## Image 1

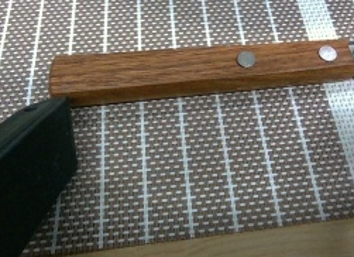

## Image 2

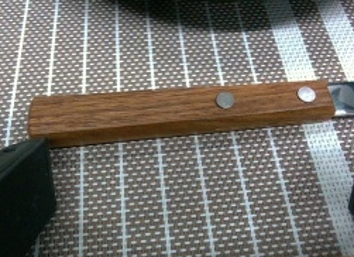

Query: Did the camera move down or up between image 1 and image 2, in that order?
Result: up
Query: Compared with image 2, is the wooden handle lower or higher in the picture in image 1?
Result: higher
